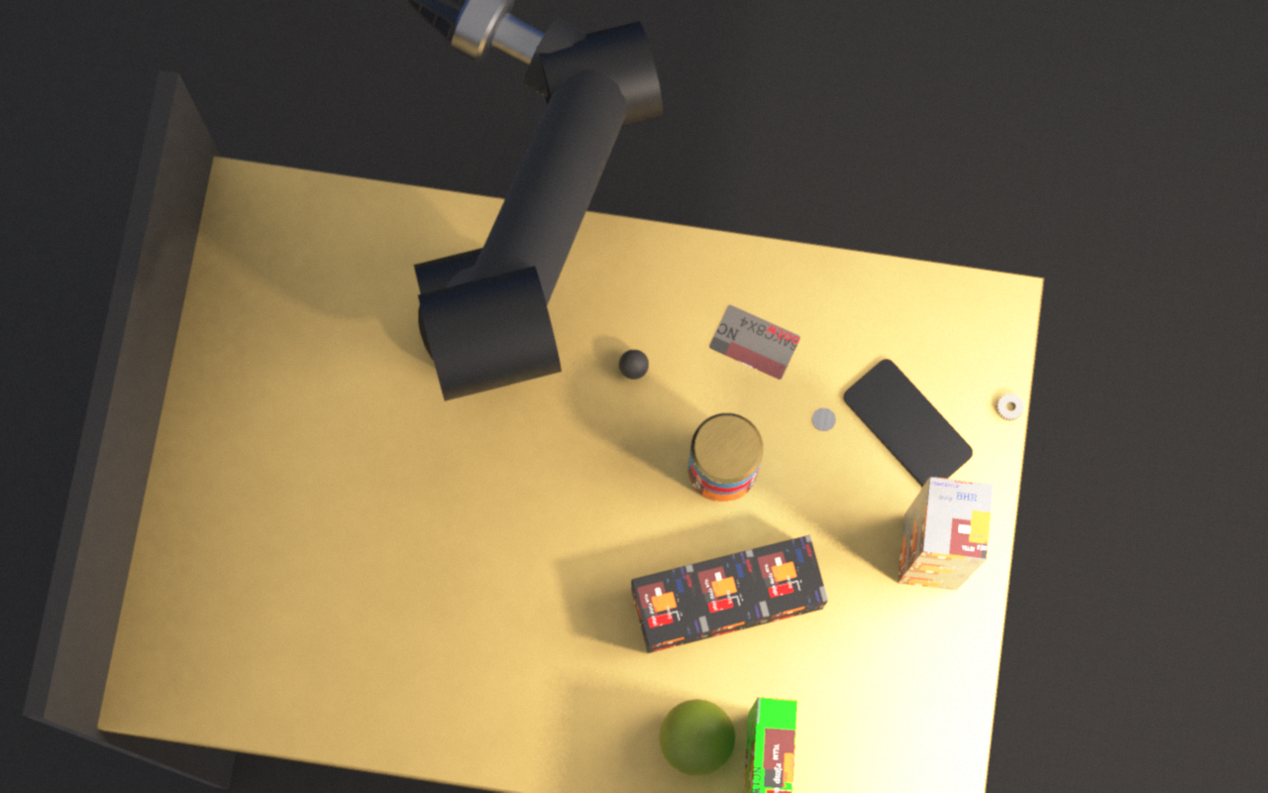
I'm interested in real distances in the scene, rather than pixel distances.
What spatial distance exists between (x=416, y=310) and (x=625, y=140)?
3.284ft

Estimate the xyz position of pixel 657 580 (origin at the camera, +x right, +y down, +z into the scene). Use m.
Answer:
(0.024, 0.188, 2.341)

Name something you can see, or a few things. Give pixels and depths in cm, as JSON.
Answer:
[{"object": "can", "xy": [724, 457], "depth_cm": 232.7}, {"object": "coin", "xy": [823, 419], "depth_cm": 244.7}]

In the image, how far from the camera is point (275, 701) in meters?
2.376

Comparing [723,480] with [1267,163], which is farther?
[1267,163]

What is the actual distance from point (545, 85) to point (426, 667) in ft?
2.040

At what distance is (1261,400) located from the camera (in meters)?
3.322

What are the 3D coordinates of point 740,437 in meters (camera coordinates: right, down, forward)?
(0.108, 0.042, 2.332)

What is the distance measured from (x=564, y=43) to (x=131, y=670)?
79.4 centimetres

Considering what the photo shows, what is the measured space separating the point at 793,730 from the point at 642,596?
8.83 inches

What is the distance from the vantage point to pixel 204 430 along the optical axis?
244.1cm

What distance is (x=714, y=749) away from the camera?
7.554 ft

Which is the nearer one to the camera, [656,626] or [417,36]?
[656,626]

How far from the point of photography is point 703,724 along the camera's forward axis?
2.304m

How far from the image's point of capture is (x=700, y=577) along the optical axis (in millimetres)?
2342

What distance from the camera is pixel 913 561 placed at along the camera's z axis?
227.9 centimetres

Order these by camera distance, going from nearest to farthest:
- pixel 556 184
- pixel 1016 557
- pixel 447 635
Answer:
1. pixel 556 184
2. pixel 447 635
3. pixel 1016 557

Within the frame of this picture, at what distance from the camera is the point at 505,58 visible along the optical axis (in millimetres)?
3434
